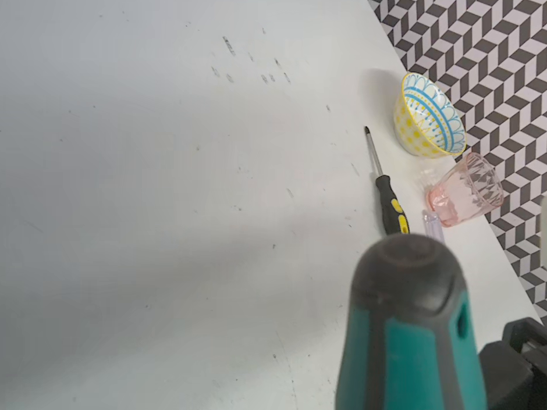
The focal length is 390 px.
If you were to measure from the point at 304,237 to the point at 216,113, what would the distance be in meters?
0.135

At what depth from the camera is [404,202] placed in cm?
47.4

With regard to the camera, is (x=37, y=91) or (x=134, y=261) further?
(x=37, y=91)

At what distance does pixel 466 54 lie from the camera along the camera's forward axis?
1.964 ft

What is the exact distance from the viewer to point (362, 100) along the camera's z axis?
1.740 feet

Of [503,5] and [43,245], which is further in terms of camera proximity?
[503,5]

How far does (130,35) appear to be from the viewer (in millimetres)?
383

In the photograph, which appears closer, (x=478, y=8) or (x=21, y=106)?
(x=21, y=106)

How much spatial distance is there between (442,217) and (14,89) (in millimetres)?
427

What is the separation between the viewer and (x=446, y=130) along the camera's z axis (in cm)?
52.0

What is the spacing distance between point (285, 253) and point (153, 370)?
0.129 m

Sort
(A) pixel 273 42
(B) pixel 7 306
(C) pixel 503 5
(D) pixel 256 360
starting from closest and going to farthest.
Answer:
(B) pixel 7 306 < (D) pixel 256 360 < (A) pixel 273 42 < (C) pixel 503 5

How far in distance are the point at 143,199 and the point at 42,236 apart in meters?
0.061

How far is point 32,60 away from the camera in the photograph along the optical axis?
33.1cm

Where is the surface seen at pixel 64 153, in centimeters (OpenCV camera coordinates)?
(-13.0, -3.2, 31.1)

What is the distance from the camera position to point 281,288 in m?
0.340

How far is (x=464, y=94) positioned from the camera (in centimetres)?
61.2

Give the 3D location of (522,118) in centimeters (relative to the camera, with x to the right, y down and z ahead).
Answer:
(39.7, -13.2, 54.5)

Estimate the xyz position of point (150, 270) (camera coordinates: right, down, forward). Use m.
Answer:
(-0.077, 0.042, 0.300)

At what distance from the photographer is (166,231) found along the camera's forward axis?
317 millimetres

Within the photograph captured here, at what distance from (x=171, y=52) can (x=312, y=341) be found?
274 mm

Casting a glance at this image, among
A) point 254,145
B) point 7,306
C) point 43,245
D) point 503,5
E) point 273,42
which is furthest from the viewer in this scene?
point 503,5
